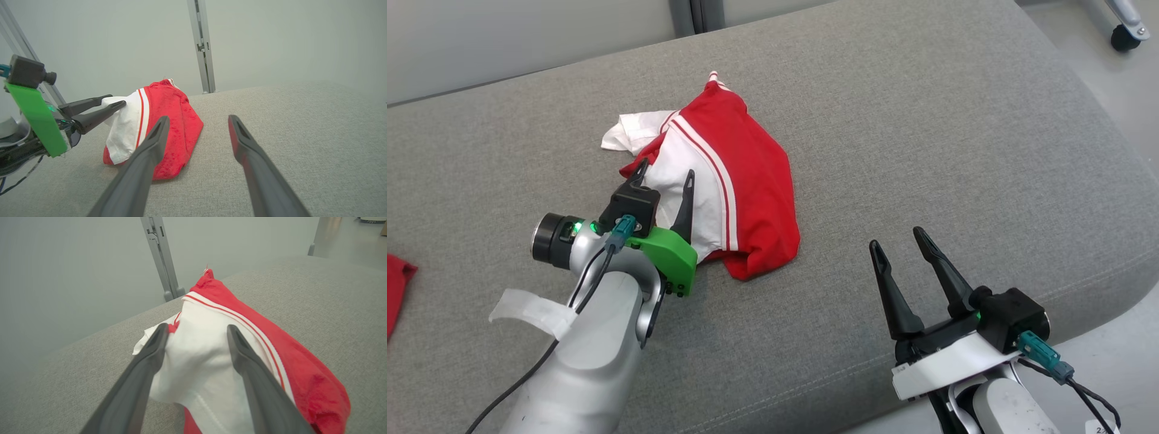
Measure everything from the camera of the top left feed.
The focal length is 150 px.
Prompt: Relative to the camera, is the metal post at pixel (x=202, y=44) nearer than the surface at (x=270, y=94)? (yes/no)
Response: no

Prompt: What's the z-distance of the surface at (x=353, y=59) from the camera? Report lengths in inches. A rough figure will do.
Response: 27 inches or so.

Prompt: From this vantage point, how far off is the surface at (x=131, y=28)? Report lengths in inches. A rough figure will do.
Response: The depth is 30 inches.

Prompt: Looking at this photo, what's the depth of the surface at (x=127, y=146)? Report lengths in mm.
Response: The depth is 258 millimeters.

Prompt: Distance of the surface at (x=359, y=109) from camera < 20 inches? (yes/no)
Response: yes

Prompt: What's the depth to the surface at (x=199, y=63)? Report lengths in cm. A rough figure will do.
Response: 80 centimeters or so.

